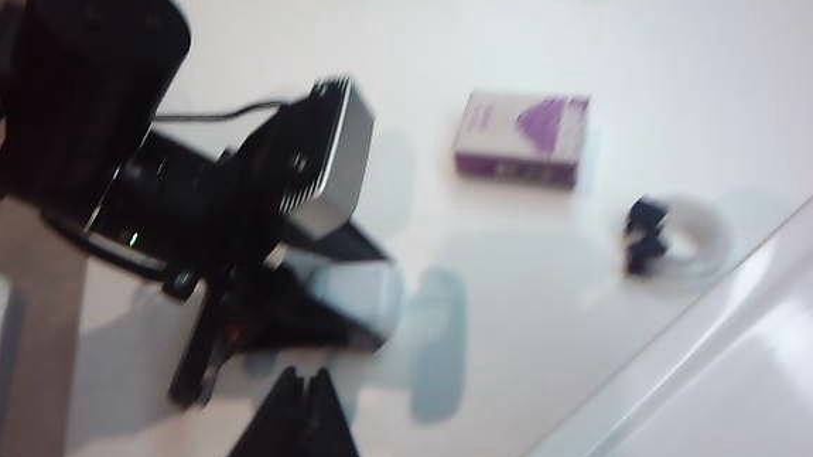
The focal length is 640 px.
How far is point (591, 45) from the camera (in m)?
0.47
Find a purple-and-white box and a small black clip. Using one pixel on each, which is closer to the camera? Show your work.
Purple-and-white box: at (522, 136), depth ≈ 39.0 cm
Small black clip: at (645, 228), depth ≈ 34.5 cm
Compare the depths: 34.5 < 39.0
Closer to the camera: small black clip
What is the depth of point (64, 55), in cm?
23.1
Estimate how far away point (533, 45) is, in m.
0.48
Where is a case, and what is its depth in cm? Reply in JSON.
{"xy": [365, 300], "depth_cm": 35.2}
